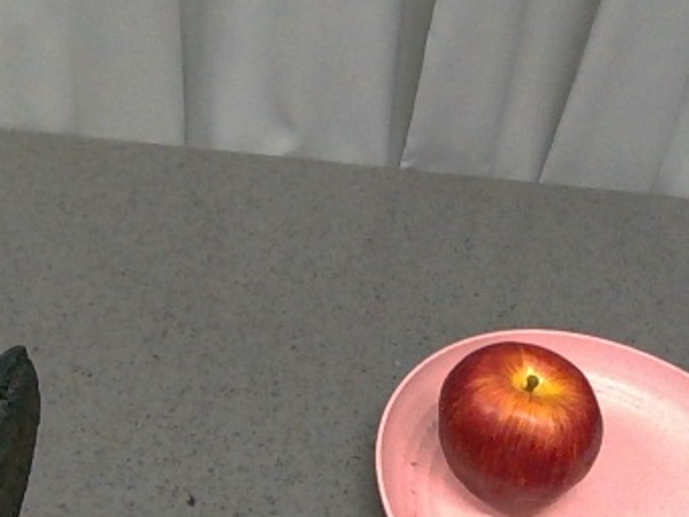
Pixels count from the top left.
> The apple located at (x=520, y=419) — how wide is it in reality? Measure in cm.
8.0
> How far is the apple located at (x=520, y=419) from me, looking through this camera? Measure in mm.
383
